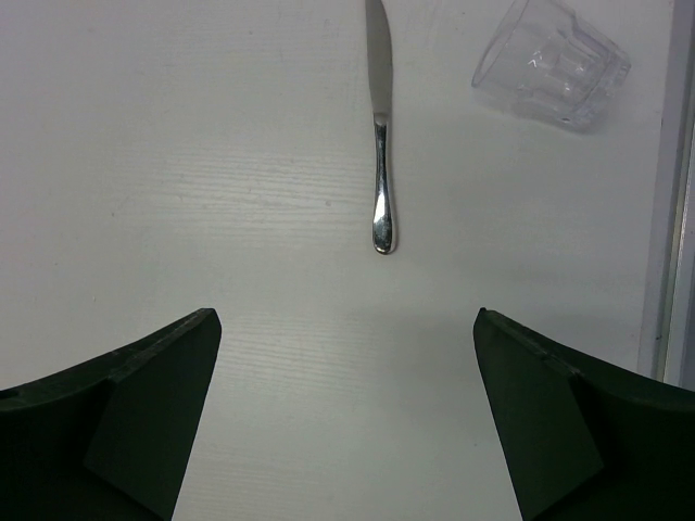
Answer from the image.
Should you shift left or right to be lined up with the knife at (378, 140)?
right

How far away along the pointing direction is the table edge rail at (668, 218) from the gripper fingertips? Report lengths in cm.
12.6 cm

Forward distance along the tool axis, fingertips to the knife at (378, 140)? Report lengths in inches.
7.0 in

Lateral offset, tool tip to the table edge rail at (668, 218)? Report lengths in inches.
right by 8.6 in

